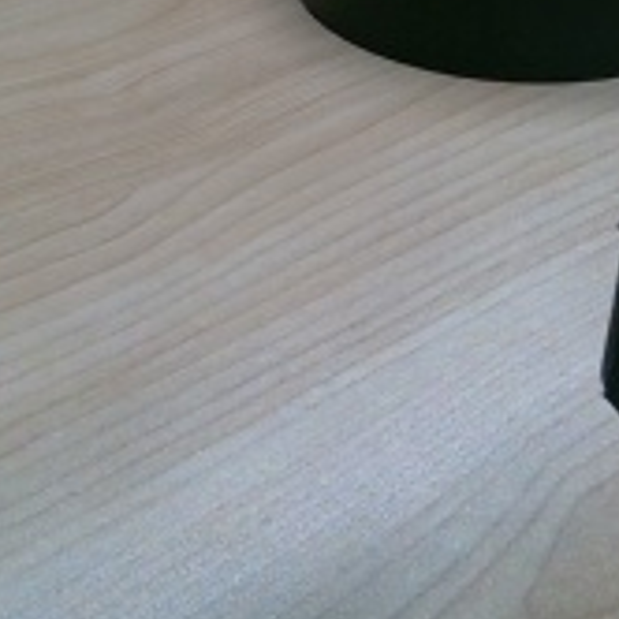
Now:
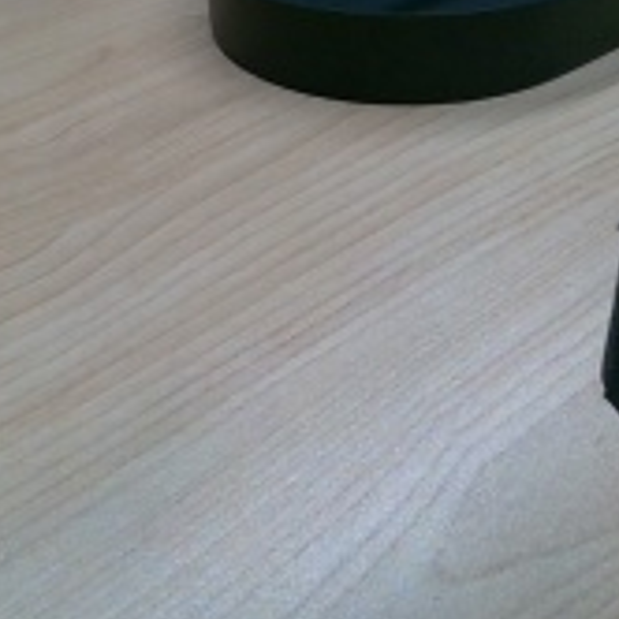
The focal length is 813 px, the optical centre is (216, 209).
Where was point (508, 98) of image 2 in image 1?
[618, 82]
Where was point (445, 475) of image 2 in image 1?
[540, 502]
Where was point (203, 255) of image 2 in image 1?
[280, 231]
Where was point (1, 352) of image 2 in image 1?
[65, 320]
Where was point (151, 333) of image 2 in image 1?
[223, 313]
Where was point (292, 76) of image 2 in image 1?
[382, 40]
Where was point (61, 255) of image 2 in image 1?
[129, 218]
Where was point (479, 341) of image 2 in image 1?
[580, 354]
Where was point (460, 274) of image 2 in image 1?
[560, 276]
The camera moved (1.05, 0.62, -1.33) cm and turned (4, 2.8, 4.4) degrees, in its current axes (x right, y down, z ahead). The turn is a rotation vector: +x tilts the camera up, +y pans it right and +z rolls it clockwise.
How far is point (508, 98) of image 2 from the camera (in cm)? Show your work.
In image 1: (618, 82)
Lens distortion: small
With the camera's turn undone = (618, 82) rotated by (-4, -2.8, -4.4) degrees = (558, 114)
Parallax in x = 558 − 508 = 50 px
Pixels from centre = 558 − 216 = 342 px
Depth = (focal length × move right − pixels from centre × move ahead) / parallax = (813 × 1.05 − 342 × (-1.33)) / 50 = (853.65 − (-454.86)) / 50 = 1308.51 / 50 = 26.2 cm
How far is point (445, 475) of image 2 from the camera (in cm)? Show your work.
In image 1: (540, 502)
Lens distortion: small
With the camera's turn undone = (540, 502) rotated by (-4, -2.8, -4.4) degrees = (526, 537)
Parallax in x = 526 − 445 = 81 px
Pixels from centre = 526 − 216 = 310 px
Depth = (focal length × move right − pixels from centre × move ahead) / parallax = (813 × 1.05 − 310 × (-1.33)) / 81 = (853.65 − (-412.3)) / 81 = 1265.95 / 81 = 15.6 cm
